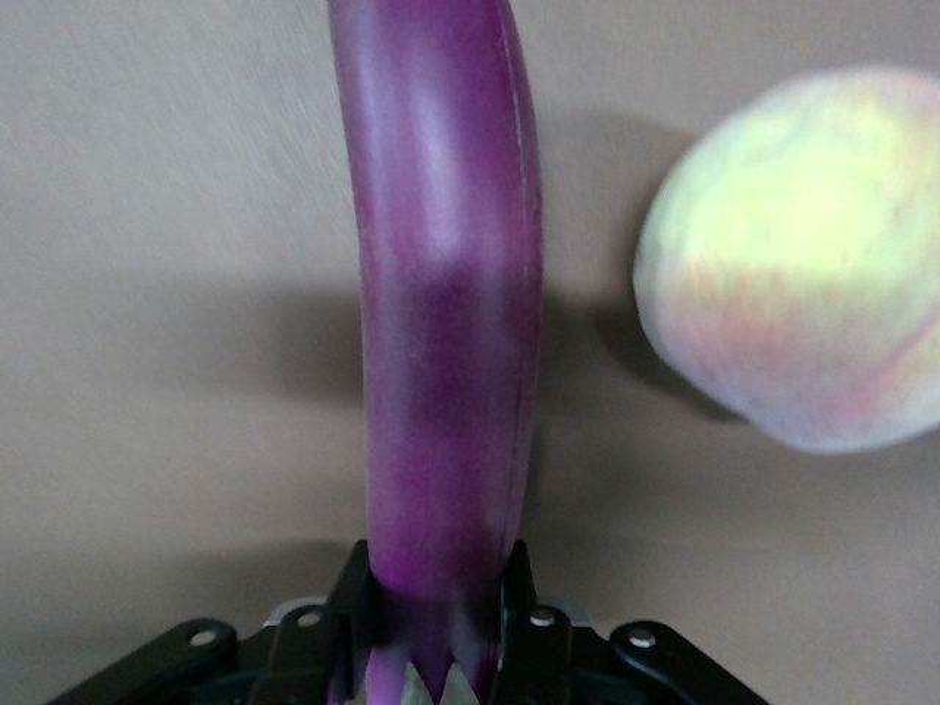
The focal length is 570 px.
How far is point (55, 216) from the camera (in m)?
0.137
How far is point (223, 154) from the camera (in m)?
0.139
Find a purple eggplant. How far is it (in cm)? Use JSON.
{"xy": [438, 118], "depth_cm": 9.4}
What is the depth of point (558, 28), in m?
0.141
